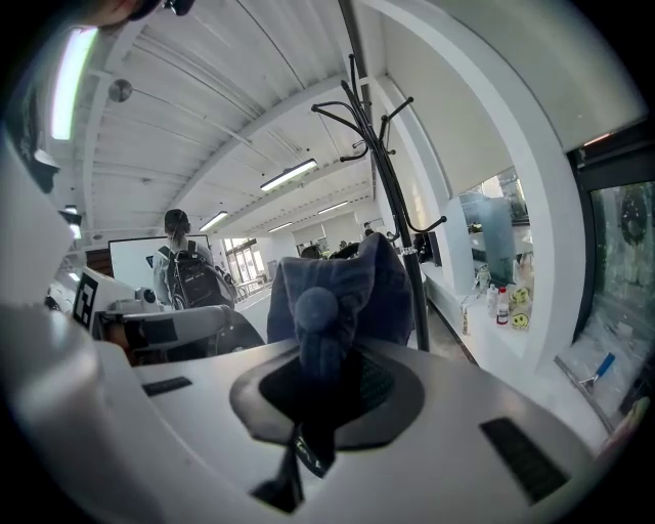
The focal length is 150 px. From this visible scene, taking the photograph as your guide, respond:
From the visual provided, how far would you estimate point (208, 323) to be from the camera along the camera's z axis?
0.111 metres

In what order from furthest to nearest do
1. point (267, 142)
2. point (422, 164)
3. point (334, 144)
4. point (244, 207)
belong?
point (244, 207)
point (334, 144)
point (267, 142)
point (422, 164)

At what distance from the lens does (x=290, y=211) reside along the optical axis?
13.909ft

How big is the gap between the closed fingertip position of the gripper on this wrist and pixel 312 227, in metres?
4.353

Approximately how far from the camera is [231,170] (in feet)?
7.611

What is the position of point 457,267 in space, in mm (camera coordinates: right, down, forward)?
(1034, 67, 1025)

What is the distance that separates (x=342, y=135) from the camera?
2312mm

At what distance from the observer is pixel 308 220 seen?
4.337 meters

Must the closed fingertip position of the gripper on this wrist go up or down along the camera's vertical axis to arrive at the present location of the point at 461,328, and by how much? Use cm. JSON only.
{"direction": "down", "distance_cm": 48.8}

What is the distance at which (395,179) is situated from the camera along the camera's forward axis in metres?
0.470

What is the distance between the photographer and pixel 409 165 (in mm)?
1637

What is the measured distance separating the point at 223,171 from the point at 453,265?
3516mm

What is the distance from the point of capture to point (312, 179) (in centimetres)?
339.1

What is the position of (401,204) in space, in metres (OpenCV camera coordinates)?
(0.247, -0.186, 0.479)

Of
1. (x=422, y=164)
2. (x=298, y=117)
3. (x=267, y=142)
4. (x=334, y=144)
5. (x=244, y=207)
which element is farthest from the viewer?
(x=244, y=207)

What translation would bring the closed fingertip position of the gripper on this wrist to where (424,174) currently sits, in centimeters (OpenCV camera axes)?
(79.0, -74.8, 95.0)

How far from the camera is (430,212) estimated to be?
1205mm

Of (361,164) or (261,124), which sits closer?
(261,124)

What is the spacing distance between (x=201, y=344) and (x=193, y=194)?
12.439 feet

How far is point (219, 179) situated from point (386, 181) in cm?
324.3

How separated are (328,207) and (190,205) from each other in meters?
3.449

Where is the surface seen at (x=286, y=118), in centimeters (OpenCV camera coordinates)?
(-53.6, -178.1, 151.3)

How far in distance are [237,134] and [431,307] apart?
130.15 inches

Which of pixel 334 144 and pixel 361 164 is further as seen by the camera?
pixel 361 164

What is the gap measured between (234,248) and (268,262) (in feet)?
3.510

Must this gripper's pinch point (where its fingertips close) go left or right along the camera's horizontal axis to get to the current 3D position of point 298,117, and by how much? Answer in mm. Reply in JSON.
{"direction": "left", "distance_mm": 412}
